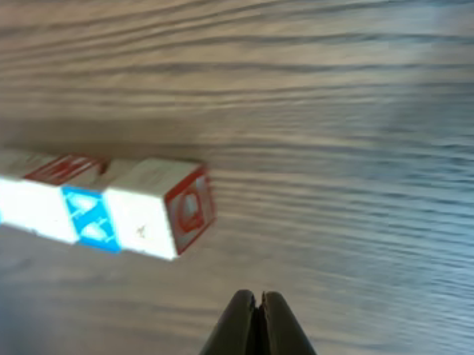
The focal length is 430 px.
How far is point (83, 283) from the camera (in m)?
0.284
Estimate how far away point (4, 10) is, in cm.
20.2
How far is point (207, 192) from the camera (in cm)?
18.8
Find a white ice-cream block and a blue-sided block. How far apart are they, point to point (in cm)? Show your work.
White ice-cream block: at (116, 204), depth ≈ 17.6 cm
Blue-sided block: at (83, 202), depth ≈ 18.7 cm
Gap across the image ≈ 1.8 cm
Depth gap = 18.7 - 17.6 = 1.1 cm
Total distance = √(gap across the image² + depth gap²) = √(1.8² + 1.1²) = 2.1 cm
